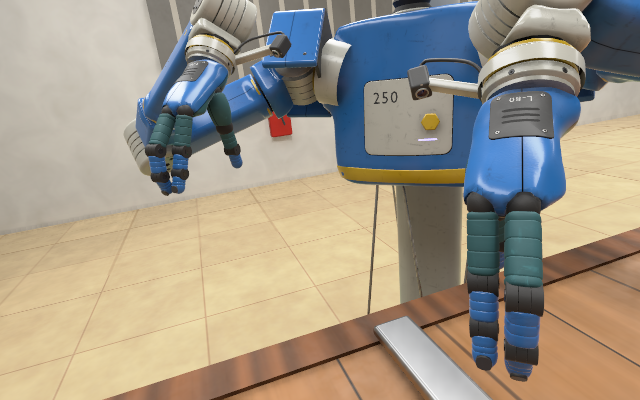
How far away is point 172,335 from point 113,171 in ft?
8.630

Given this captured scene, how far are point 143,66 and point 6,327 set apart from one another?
2.593 metres

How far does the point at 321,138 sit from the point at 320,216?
62.35 inches

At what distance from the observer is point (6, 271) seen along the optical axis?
2.695 m

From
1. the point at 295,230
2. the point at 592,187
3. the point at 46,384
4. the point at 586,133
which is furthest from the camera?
the point at 586,133

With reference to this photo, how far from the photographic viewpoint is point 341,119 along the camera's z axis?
2.352 ft

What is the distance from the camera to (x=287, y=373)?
385 millimetres

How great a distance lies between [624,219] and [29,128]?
16.217 feet

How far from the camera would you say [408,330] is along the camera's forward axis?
0.412m

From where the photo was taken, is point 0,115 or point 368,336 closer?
point 368,336

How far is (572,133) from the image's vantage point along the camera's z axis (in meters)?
5.262

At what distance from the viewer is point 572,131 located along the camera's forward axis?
5400 millimetres

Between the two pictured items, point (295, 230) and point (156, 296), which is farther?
point (295, 230)

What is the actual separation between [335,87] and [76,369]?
1.717 meters

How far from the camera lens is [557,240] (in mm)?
2236

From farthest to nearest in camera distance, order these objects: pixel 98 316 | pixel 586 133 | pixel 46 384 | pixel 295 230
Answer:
pixel 586 133 → pixel 295 230 → pixel 98 316 → pixel 46 384

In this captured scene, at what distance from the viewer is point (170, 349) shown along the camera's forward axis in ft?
5.407

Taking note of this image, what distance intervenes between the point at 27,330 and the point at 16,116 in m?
2.414

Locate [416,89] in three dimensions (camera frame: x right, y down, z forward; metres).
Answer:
(0.085, -0.097, 0.319)

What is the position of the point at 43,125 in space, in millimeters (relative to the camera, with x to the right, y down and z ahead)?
(-2633, -709, 3445)

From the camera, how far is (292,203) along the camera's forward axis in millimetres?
3523

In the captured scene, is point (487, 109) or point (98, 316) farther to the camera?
point (98, 316)

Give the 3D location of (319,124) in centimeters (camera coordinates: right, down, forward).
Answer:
(-0.6, -90.8, 435.0)
